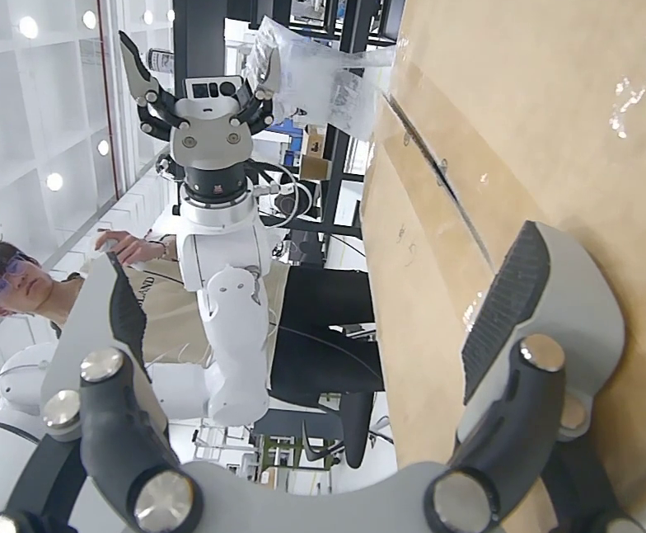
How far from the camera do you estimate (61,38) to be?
4843 mm

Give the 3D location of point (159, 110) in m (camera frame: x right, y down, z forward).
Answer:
(-0.140, -0.127, 0.328)

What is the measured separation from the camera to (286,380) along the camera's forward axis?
0.99 metres

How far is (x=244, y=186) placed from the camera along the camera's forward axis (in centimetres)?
39.9

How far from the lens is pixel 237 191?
0.40 m

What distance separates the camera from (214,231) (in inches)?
16.07

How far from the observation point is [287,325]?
3.365ft

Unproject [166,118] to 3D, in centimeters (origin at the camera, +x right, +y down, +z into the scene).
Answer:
(-13.4, -12.2, 33.1)

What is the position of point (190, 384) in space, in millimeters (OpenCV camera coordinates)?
(-199, 181, 637)

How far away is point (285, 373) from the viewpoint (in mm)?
988

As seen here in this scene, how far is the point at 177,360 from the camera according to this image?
38.16 inches

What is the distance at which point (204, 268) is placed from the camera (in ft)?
1.43
